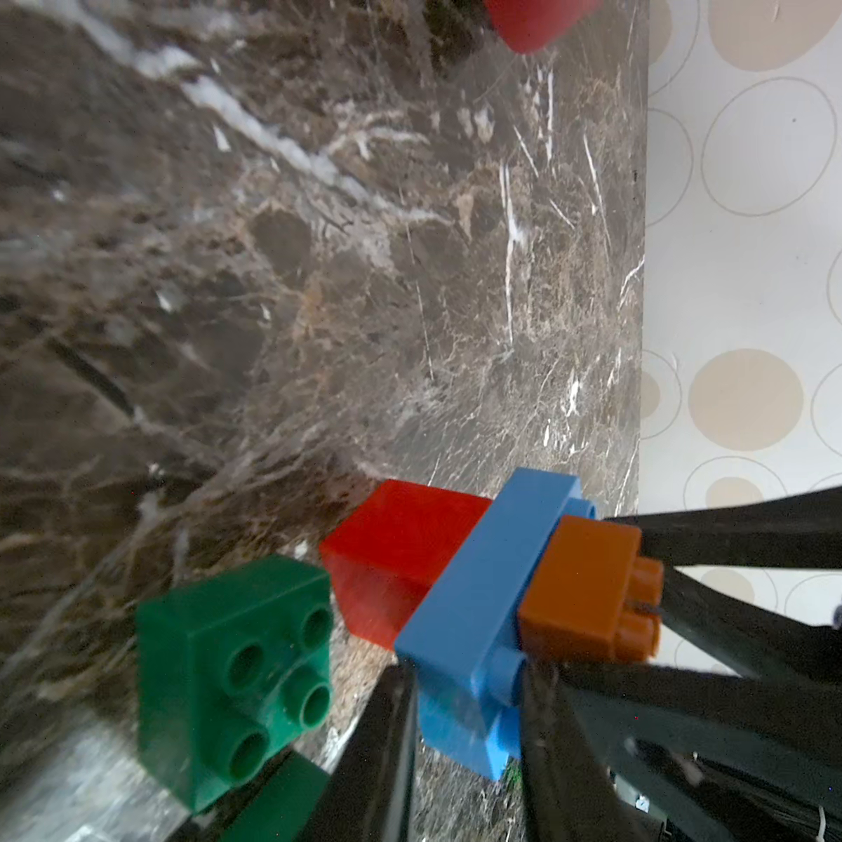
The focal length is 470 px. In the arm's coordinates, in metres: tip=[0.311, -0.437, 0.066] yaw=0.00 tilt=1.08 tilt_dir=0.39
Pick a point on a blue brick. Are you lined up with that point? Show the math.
Blue brick: pixel (481, 584)
Going straight down, the gripper lands at: (464, 687)
Offset right in the picture: about 0.012 m
Offset up in the picture: about 0.015 m
Picture right, in the arm's axes = (cos(yaw), sin(yaw)) = (cos(0.00), sin(0.00)) = (1.000, 0.000)
Picture up, in the arm's axes = (-sin(yaw), cos(yaw)) = (0.000, 1.000)
Move = offset right * picture right + offset up * picture up = 0.012 * (1.000, 0.000) + 0.015 * (0.000, 1.000) = (0.012, 0.015) m
Target = tip + move = (0.311, -0.437) + (0.012, 0.015) = (0.323, -0.422) m
Distance to move = sqrt(0.012^2 + 0.015^2) = 0.019 m
Lined up (within 0.02 m)? 0.019 < 0.02, so yes
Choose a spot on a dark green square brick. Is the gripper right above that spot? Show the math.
Dark green square brick: pixel (227, 656)
Going straight down, the gripper lands at: (464, 687)
Offset right in the picture: about -0.030 m
Offset up in the picture: about 0.014 m
Picture right, in the arm's axes = (cos(yaw), sin(yaw)) = (cos(0.00), sin(0.00)) = (1.000, 0.000)
Picture up, in the arm's axes = (-sin(yaw), cos(yaw)) = (0.000, 1.000)
Move = offset right * picture right + offset up * picture up = -0.030 * (1.000, 0.000) + 0.014 * (0.000, 1.000) = (-0.030, 0.014) m
Target = tip + move = (0.311, -0.437) + (-0.030, 0.014) = (0.281, -0.423) m
Distance to move = sqrt((-0.030)^2 + 0.014^2) = 0.033 m
Lined up (within 0.02 m)? 0.033 >= 0.02, so no
